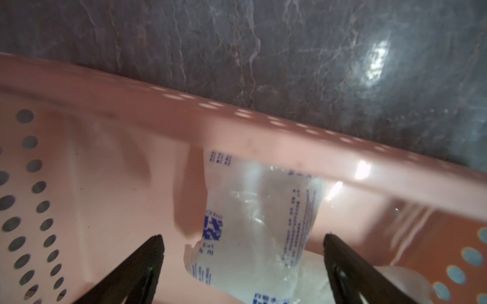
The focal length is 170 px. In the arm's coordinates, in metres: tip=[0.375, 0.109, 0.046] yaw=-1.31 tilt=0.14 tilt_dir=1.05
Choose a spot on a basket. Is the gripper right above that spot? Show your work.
Basket: at (104, 137)
Spot straight below the gripper: (246, 205)
Error right in the picture ≈ -0.099 m
Error up in the picture ≈ 0.045 m
Picture right, in the arm's axes = (cos(yaw), sin(yaw)) = (cos(-1.31), sin(-1.31)) = (0.258, -0.966)
Picture up, in the arm's axes = (-sin(yaw), cos(yaw)) = (0.966, 0.258)
Move = error right × picture right + error up × picture up = -0.099 × (0.258, -0.966) + 0.045 × (0.966, 0.258) = (0.018, 0.107) m
Target = tip + move = (0.375, 0.109) + (0.018, 0.107) = (0.393, 0.216) m
Distance to move = √(0.018² + 0.107²) = 0.109 m
Lined up (within 0.02 m)? 0.109 ≥ 0.02, so no
